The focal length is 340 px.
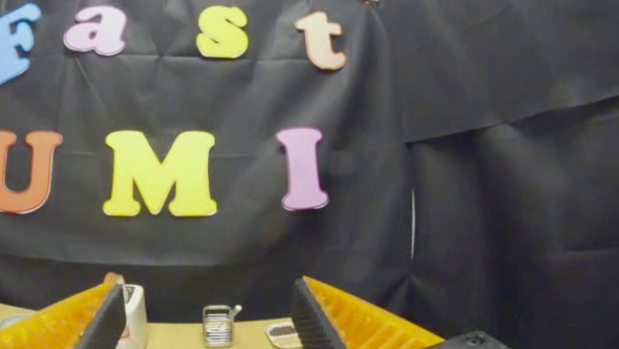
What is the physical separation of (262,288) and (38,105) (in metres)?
1.021

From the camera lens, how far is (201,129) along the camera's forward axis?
1.039 meters

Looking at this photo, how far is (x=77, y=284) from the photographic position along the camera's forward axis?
0.791 metres

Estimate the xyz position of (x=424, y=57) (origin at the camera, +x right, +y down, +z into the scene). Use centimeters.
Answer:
(45.6, -47.5, 117.4)

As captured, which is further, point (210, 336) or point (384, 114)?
point (384, 114)

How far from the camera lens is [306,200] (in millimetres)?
1072

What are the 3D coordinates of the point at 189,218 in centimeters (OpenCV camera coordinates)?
(-34.3, 14.9, 95.0)

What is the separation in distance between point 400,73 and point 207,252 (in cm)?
102.4

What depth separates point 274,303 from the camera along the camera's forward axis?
98.3 cm

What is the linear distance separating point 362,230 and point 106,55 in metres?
1.125

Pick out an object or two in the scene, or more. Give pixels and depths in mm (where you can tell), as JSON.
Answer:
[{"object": "white cup", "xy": [135, 314], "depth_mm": 579}, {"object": "small glass-like container", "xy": [215, 327]}]

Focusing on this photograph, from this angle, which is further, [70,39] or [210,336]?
[70,39]

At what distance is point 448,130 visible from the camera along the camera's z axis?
3.592 ft

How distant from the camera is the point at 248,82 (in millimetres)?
1129

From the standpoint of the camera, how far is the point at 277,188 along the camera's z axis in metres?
1.049

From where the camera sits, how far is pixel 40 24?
0.923 metres

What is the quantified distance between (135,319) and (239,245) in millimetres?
435

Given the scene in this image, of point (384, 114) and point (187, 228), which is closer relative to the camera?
point (187, 228)
